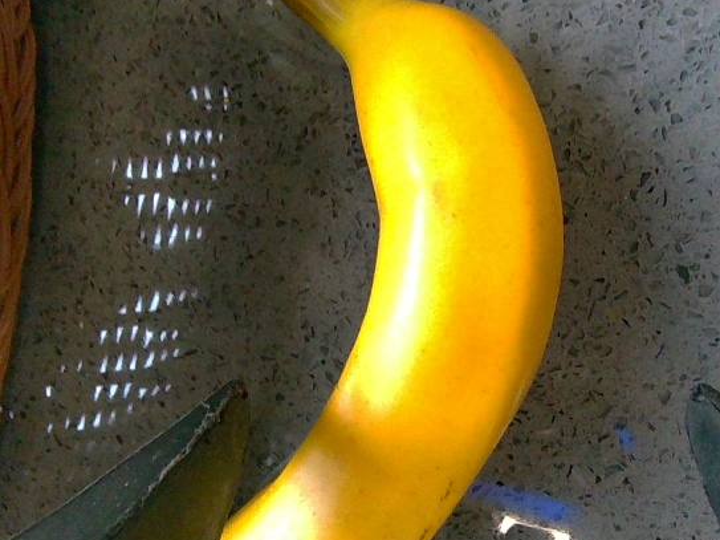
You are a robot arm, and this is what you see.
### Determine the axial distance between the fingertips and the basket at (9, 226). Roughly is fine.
45 mm.

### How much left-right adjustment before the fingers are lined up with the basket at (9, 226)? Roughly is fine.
113 mm to the left.

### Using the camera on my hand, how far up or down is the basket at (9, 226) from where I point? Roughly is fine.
15 mm up.

